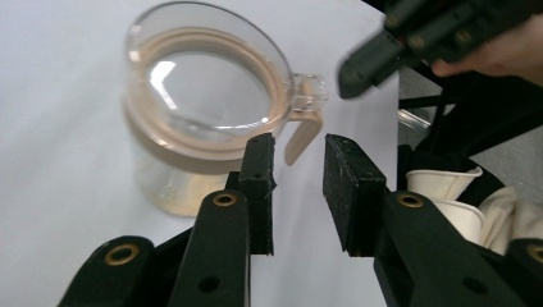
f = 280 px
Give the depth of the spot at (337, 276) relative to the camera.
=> 8.2 in
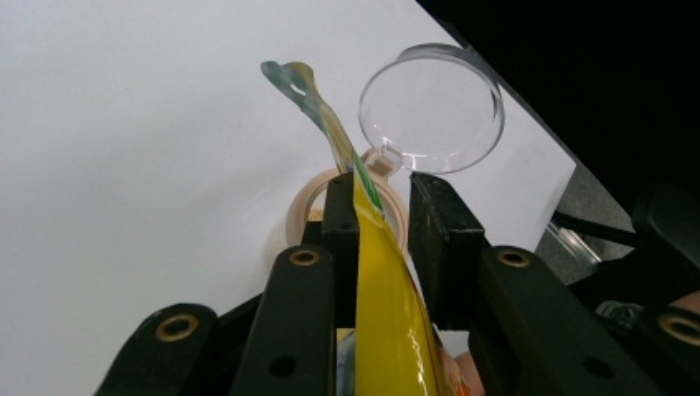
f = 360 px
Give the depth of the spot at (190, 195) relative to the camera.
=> 11.0 in
